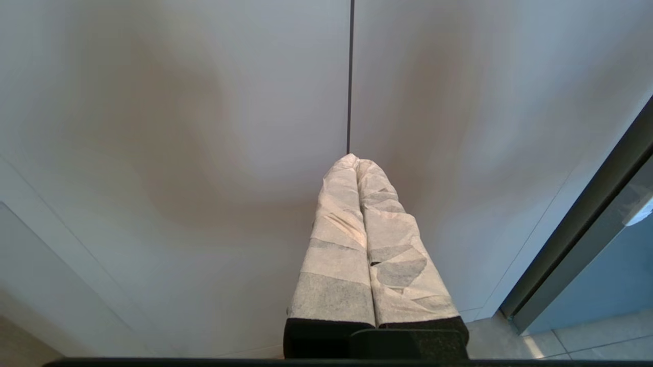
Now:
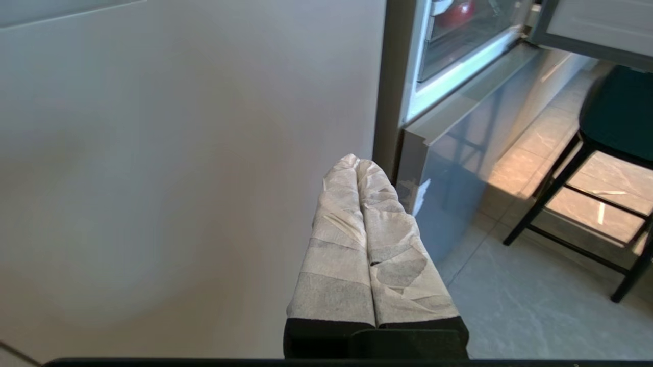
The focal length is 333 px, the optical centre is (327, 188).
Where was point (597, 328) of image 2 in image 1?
out of view
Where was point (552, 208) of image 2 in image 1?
out of view
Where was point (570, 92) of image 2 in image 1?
out of view
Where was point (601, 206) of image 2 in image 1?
out of view
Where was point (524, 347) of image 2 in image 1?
out of view
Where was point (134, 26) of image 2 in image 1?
out of view
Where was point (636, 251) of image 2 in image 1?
out of view
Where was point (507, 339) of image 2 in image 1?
out of view
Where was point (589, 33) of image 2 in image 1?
out of view
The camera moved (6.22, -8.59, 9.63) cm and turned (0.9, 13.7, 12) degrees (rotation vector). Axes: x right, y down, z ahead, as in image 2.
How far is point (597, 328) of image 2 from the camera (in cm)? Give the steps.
Same point in image 1: out of view, so can't triangulate
Estimated depth ≈ 117.0 cm
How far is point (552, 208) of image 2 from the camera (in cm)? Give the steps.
Same point in image 1: out of view, so can't triangulate
Estimated depth ≈ 149.3 cm
